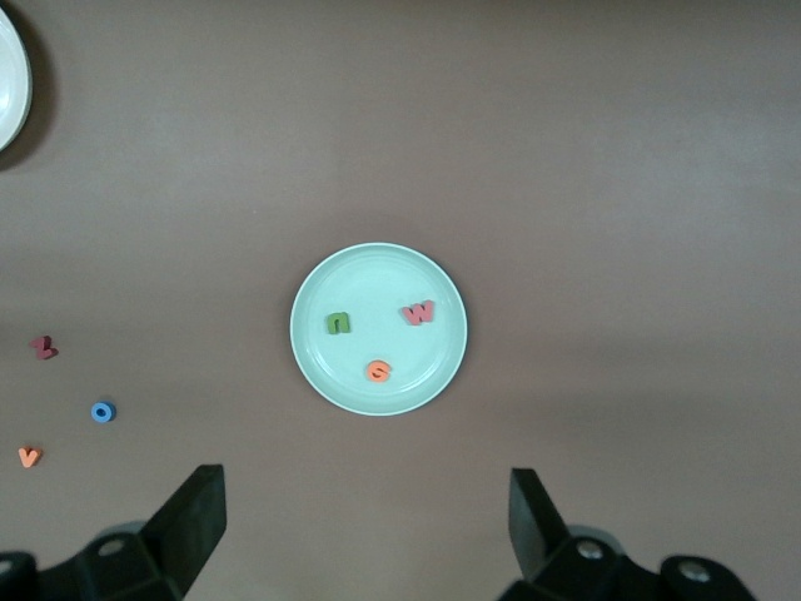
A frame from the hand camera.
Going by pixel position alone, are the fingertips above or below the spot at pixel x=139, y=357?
Below.
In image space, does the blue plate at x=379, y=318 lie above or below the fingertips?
Above.
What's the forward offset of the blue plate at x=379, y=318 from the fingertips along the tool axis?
About 40.0 centimeters.
